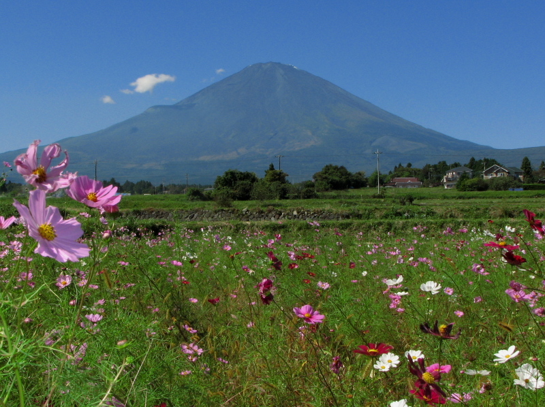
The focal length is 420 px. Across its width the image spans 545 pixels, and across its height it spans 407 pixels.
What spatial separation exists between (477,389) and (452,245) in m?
3.50

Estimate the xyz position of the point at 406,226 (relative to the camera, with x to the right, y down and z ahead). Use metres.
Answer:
(3.45, 0.61, 10.77)

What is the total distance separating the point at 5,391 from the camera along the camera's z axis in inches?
40.4

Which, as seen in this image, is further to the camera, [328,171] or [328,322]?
[328,171]

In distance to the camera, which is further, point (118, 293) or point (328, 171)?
point (328, 171)

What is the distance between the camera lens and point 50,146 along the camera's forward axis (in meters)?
0.76

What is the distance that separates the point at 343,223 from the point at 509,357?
403 inches

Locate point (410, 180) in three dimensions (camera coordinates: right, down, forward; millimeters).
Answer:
(21285, -3521, 64375)

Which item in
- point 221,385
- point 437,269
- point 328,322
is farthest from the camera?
point 437,269

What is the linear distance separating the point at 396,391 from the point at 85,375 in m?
1.05

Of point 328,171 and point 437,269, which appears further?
point 328,171

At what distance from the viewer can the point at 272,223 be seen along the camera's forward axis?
11125 millimetres

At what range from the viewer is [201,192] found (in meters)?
28.3

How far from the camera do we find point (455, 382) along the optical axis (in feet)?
4.70

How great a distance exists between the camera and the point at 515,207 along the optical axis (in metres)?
15.1

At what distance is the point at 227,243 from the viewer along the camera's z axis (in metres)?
5.13

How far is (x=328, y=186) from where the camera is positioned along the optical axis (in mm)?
34188

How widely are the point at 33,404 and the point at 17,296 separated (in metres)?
0.37

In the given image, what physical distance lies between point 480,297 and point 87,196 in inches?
82.3

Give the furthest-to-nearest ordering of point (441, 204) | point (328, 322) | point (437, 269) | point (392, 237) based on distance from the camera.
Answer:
point (441, 204) → point (392, 237) → point (437, 269) → point (328, 322)

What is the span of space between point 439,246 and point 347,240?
2.02 meters

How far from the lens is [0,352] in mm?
688

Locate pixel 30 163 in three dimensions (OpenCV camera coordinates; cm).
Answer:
(-42, -7, 72)
